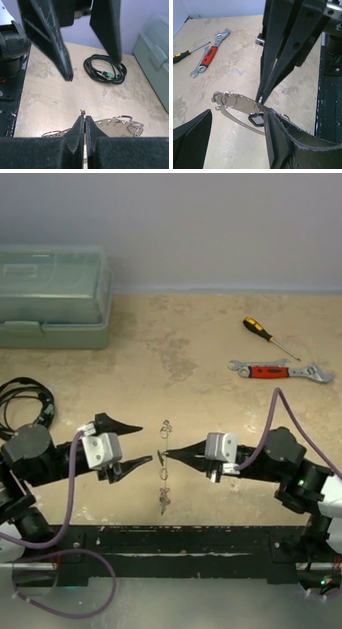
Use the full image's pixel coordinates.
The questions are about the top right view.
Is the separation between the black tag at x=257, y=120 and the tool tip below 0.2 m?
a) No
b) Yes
b
